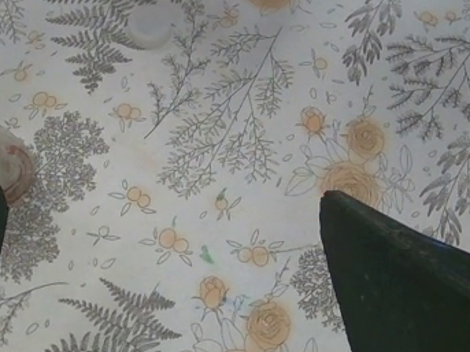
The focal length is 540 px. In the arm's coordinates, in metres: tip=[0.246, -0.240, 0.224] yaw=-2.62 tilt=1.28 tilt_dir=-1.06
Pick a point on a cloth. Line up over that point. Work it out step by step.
Cloth: pixel (245, 104)
Spot straight below the gripper: (147, 292)
Gap right in the image ≈ 0.068 m
Gap up in the image ≈ 0.130 m
Image right, in the arm's axes = (cos(yaw), sin(yaw)) = (cos(-2.62), sin(-2.62)) = (-0.867, -0.498)
Image up, in the arm's axes = (-sin(yaw), cos(yaw)) = (0.498, -0.867)
Move = gap right * image right + gap up * image up = 0.068 * (-0.867, -0.498) + 0.130 * (0.498, -0.867) = (0.006, -0.147) m
Goal = tip + move = (0.246, -0.240) + (0.006, -0.147) = (0.252, -0.387) m
Distance to move = sqrt(0.006^2 + (-0.147)^2) = 0.147 m
Lined up to begin with (within 0.02 m)? 0.147 >= 0.02, so no
